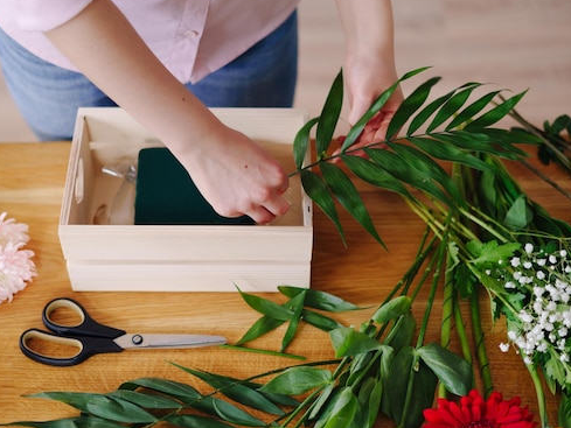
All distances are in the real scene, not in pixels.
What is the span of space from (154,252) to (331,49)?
1.66 meters

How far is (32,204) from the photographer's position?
3.97 feet

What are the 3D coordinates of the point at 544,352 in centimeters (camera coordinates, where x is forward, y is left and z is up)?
(99, -31, -17)

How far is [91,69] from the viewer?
0.93 meters

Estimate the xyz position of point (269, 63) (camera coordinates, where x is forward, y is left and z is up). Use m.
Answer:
(1.38, 0.03, 0.25)

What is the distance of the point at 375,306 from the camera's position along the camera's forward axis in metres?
1.12

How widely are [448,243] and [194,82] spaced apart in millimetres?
501

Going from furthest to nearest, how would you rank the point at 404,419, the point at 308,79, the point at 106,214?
the point at 308,79, the point at 106,214, the point at 404,419

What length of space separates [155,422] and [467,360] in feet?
1.28

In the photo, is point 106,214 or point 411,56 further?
point 411,56

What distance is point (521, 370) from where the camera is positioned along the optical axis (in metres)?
1.06

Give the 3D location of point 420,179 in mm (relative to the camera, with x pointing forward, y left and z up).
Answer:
(1049, -172, 44)

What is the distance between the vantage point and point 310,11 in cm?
267

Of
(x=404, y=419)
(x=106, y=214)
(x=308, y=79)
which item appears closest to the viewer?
(x=404, y=419)

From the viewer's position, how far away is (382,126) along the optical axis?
116 centimetres

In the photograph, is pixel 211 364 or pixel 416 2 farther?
pixel 416 2

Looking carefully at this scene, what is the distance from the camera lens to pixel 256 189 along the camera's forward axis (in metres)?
1.01

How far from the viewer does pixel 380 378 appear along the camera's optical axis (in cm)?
96

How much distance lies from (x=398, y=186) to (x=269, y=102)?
18.9 inches

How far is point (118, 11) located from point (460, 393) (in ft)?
1.94

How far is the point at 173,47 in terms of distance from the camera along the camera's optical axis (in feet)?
4.14

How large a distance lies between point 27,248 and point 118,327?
0.65 feet

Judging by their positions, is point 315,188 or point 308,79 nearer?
point 315,188
